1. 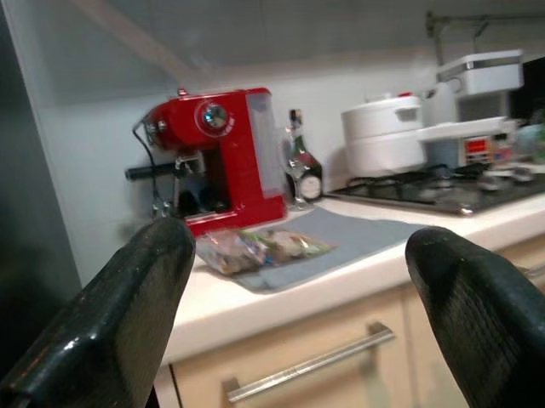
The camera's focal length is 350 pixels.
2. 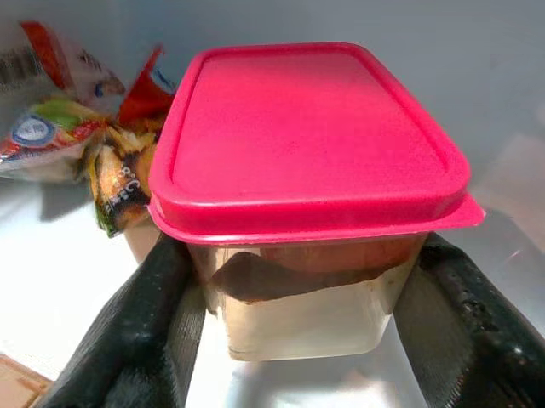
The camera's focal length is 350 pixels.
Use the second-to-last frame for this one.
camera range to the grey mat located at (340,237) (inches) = 18.2
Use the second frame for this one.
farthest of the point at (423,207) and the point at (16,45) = point at (16,45)
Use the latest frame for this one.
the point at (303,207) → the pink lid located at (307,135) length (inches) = 1.0
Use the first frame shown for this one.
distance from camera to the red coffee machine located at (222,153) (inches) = 26.2
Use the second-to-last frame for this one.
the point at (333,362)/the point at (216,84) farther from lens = point at (216,84)
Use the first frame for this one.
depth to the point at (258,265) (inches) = 15.2
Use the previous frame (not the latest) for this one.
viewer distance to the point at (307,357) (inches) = 14.5
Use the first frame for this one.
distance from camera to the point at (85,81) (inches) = 31.2
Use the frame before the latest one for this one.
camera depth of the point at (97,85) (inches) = 31.4
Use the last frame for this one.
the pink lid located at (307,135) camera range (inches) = 3.1
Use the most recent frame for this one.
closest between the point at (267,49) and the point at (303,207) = point at (303,207)
